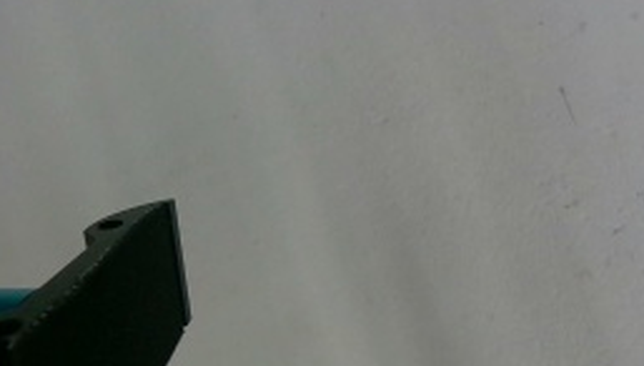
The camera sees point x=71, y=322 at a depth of 7 centimetres.
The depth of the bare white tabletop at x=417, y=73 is 21 centimetres.
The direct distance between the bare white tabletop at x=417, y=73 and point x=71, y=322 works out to 17 centimetres.
